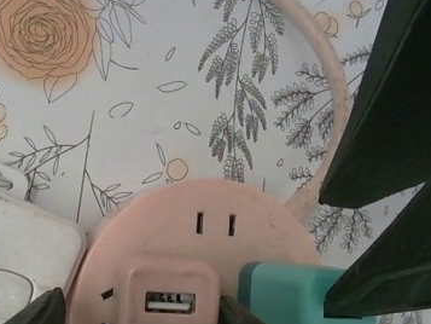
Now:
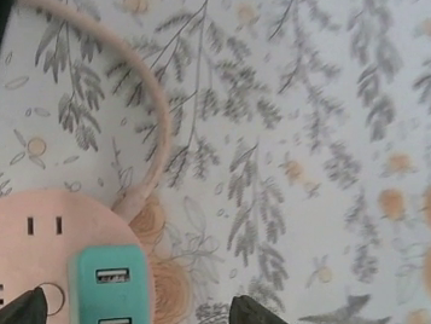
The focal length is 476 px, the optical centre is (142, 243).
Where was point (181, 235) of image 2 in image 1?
hidden
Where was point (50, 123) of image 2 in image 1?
[198, 144]
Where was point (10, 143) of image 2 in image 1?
[147, 156]
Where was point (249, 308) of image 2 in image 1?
on the gripper
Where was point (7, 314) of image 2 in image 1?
on the gripper
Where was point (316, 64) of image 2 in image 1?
out of view
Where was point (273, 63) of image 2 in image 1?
out of view
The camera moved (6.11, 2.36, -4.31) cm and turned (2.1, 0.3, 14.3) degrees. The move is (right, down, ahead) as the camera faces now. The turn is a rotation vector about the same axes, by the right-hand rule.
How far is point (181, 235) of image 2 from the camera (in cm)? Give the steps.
In image 1: hidden, so can't triangulate
Estimated depth ≈ 26.0 cm
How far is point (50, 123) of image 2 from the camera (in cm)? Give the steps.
In image 1: (198, 144)
Lens distortion: small
Without the rotation = (198, 144) rotated by (-2.1, -0.3, -14.3) degrees = (171, 152)
Shift in x = 171 - 50 = 121 px
Pixels from centre = 171 - 142 = 29 px
Depth = (focal length × move right - pixels from centre × move ahead) / shift = (476 × 6.11 - 29 × (-4.31)) / 121 = (2908.36 - (-124.99)) / 121 = 3033.35 / 121 = 25.1 cm
